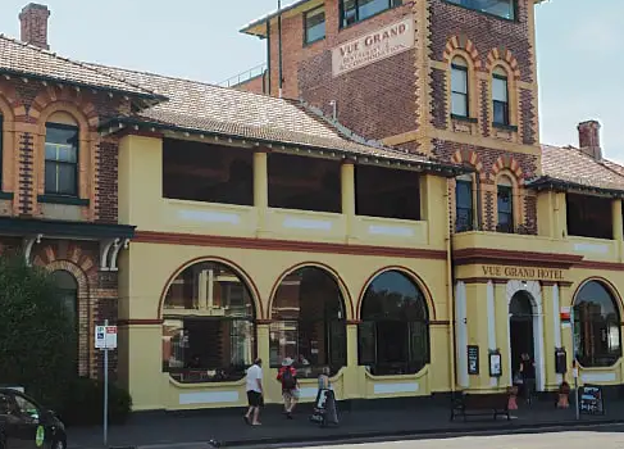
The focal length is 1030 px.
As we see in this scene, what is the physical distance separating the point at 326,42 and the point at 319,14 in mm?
1359

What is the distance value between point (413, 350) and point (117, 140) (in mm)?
11080

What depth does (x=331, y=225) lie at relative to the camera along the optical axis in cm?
2892

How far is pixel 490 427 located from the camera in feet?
82.7

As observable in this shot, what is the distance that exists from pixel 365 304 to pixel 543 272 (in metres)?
6.89

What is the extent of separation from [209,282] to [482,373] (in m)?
9.17

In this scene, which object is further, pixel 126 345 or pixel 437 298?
pixel 437 298

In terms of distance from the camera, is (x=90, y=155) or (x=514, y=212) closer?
(x=90, y=155)

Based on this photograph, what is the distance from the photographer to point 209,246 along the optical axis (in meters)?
26.3

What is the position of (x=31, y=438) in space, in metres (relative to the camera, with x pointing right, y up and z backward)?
(-4.36, -3.32, -16.17)

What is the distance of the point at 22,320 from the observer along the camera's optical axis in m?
20.9

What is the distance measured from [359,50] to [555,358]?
12195 millimetres

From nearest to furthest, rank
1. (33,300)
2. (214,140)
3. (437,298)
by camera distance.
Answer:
(33,300) → (214,140) → (437,298)

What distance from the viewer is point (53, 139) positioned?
24.5 meters

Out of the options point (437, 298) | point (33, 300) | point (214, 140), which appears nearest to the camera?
point (33, 300)

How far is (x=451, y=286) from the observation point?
3122cm

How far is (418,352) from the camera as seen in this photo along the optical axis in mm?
30725

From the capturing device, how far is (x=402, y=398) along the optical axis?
29737 millimetres

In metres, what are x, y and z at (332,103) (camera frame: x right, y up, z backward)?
(0.72, 4.27, -36.40)

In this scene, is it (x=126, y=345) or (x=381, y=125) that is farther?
(x=381, y=125)

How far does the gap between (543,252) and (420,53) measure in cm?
742

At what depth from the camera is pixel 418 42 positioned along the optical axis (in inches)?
1286

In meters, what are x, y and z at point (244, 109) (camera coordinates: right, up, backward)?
(-2.06, 3.48, -31.41)
